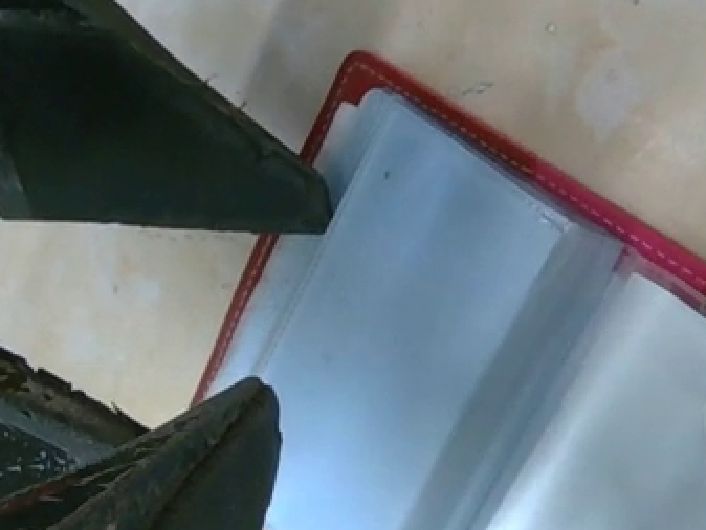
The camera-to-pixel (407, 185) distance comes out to 18 cm.
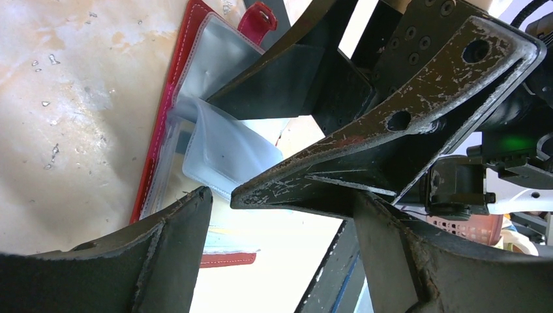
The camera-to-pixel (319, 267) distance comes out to 31 cm.
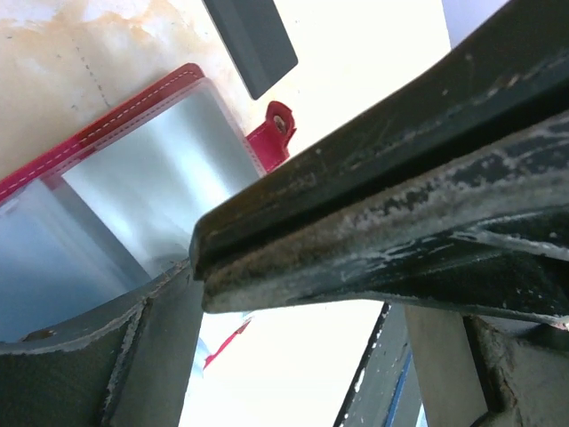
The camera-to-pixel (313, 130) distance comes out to 24 cm.
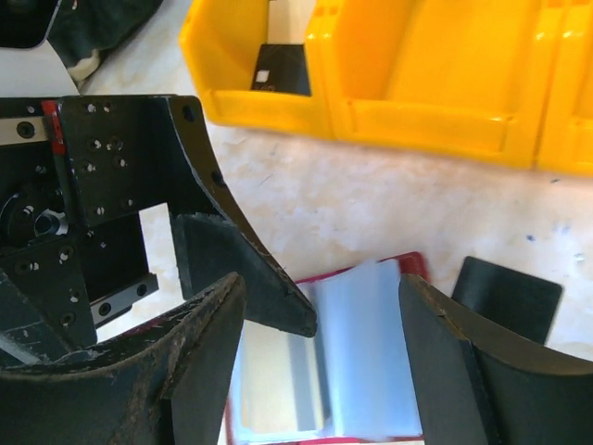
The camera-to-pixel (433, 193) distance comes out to 25 cm.
